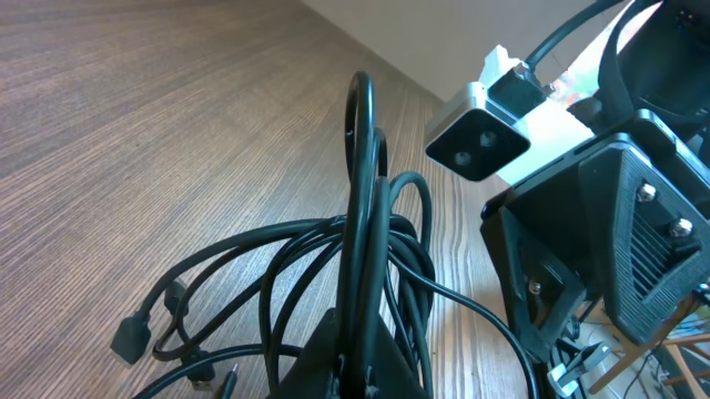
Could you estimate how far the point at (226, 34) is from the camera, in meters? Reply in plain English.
The point at (226, 34) has a depth from the camera of 0.536 m.
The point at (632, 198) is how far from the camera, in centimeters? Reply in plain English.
The depth of the point at (632, 198) is 13.3 cm.
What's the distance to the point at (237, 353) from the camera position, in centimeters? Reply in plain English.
Relative to the camera, the point at (237, 353) sits at a depth of 20.9 cm.
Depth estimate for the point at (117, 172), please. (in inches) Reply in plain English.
From where the picture was taken, the point at (117, 172) is about 11.3 in away.
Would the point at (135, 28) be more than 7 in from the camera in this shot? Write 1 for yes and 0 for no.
1
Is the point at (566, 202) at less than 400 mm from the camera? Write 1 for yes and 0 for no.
1
